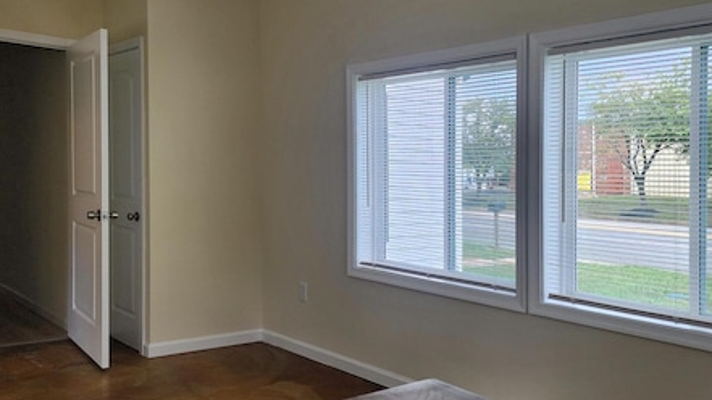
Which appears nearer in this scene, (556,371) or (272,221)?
(556,371)

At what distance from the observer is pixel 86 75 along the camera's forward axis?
4506 millimetres

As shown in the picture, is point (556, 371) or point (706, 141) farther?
point (556, 371)

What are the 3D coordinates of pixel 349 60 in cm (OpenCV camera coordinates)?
(-3, -83, 418)

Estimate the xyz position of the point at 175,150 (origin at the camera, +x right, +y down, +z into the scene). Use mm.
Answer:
(-1175, -321, 4694)

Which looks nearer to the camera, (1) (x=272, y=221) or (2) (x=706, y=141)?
(2) (x=706, y=141)

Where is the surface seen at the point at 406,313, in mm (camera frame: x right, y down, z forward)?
(276, 624, 3839)

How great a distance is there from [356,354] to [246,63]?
7.07 ft

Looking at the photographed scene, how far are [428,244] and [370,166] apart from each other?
0.63 m

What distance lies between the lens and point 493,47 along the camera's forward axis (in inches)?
129

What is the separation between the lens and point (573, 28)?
2.90 metres

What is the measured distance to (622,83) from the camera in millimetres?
2803

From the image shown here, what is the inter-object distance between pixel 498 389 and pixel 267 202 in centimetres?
234

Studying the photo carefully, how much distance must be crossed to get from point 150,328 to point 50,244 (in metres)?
1.54

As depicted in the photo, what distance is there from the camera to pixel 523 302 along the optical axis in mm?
3143

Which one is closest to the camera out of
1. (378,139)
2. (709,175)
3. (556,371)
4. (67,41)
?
(709,175)

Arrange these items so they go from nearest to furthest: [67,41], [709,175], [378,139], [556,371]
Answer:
1. [709,175]
2. [556,371]
3. [378,139]
4. [67,41]

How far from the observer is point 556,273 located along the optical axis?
307 centimetres

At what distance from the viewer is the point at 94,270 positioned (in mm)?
4390

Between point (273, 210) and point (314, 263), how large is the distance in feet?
1.94

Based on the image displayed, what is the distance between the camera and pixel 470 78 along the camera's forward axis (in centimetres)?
350

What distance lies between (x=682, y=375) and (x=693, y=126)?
924 millimetres

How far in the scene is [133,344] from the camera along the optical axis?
4819mm
